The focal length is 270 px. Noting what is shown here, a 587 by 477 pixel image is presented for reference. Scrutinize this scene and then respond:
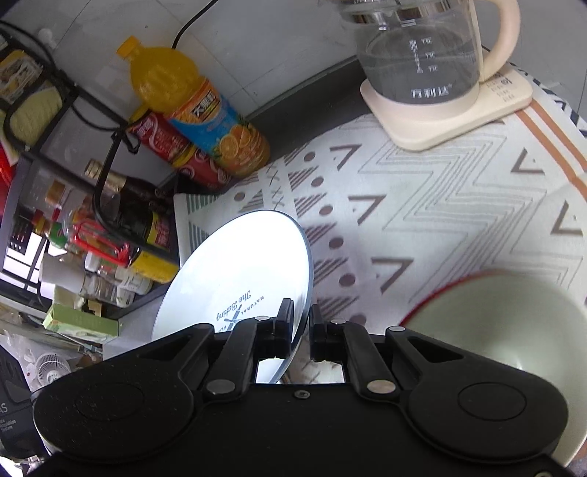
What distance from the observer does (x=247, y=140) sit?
1.214 ft

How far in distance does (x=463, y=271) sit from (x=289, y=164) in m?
0.269

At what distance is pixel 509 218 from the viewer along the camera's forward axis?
212 mm

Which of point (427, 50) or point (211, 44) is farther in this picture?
point (211, 44)

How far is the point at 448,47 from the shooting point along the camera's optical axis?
17.8 centimetres

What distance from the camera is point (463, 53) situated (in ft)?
0.604

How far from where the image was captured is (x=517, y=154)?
0.225m

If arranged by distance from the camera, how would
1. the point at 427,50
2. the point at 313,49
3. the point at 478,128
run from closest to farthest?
the point at 427,50, the point at 478,128, the point at 313,49

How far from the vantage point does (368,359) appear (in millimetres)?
70

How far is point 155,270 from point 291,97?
1.105ft

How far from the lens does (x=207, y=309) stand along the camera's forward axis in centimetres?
19.5

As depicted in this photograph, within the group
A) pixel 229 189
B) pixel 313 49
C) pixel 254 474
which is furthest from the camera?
pixel 229 189

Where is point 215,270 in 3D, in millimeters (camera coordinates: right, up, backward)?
(-68, -22, -207)

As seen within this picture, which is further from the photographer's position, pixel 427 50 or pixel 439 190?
pixel 439 190

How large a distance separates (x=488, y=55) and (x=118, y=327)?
80.2cm

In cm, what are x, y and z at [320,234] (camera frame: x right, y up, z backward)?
(2.2, 1.0, -31.6)

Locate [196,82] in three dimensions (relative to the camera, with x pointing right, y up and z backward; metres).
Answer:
(-0.131, 0.200, -0.282)

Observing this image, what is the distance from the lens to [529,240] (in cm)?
19.4

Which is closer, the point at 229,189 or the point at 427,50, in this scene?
the point at 427,50

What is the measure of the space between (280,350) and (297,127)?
370 mm

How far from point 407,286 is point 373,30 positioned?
0.811 feet

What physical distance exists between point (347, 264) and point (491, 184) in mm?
181

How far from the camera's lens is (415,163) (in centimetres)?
28.6
